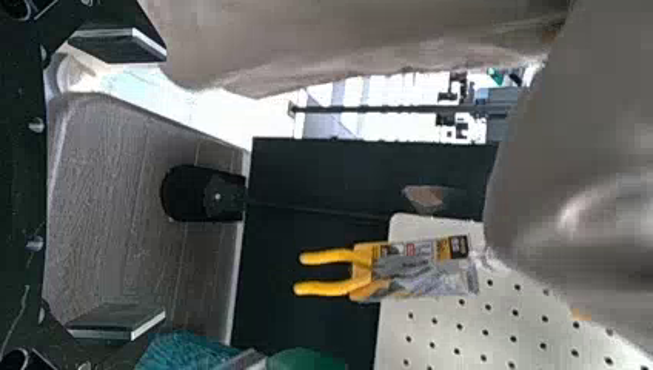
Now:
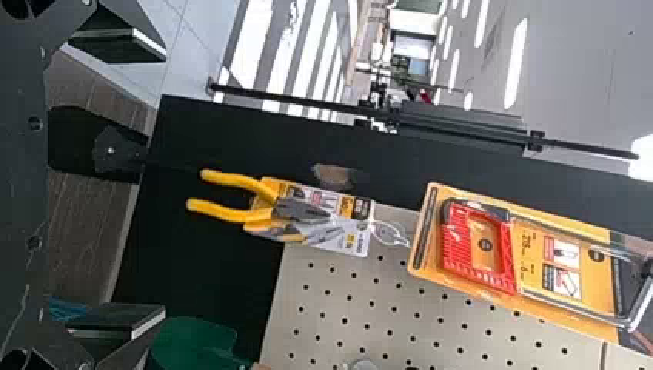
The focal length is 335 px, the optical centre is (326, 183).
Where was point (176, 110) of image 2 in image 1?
[267, 150]
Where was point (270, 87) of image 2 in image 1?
[346, 99]
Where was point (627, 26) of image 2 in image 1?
out of view
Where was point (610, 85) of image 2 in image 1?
out of view
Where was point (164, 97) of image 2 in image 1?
[254, 140]
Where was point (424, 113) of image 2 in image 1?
[514, 99]
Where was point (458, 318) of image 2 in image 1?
[598, 351]
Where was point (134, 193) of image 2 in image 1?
[240, 230]
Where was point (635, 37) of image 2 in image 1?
out of view
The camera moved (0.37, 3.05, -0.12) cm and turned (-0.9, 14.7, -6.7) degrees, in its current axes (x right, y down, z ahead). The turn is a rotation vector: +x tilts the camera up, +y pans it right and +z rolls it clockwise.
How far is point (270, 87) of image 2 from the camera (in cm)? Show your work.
Same point in image 1: (346, 99)
Lens distortion: small
Without the rotation = (346, 99) rotated by (0.9, -14.7, 6.7) degrees = (270, 90)
Shift in y = 90 − 87 = 3 px, too small to triangulate
Estimated depth ≈ 281.7 cm
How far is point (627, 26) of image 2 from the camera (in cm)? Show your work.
Same point in image 1: out of view, so can't triangulate
Estimated depth ≈ 203.1 cm
